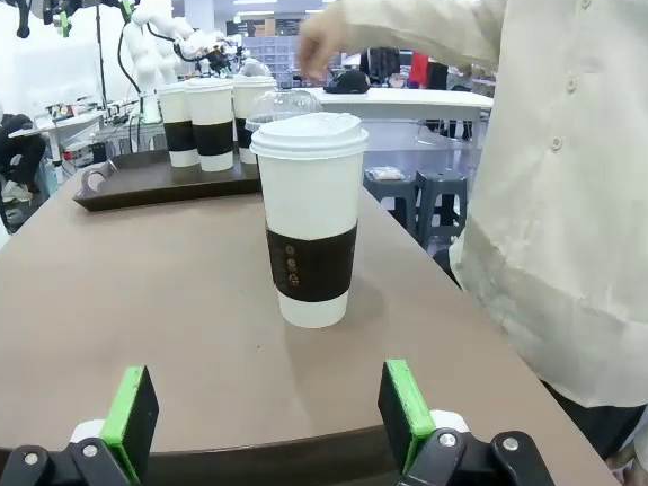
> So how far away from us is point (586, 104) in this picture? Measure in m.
About 0.301 meters
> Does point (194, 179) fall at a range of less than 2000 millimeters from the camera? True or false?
True
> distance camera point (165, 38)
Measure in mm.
About 2195 millimeters
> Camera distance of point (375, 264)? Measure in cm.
About 44.5 centimeters
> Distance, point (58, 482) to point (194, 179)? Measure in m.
About 0.684 meters
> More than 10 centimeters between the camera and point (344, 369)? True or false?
True
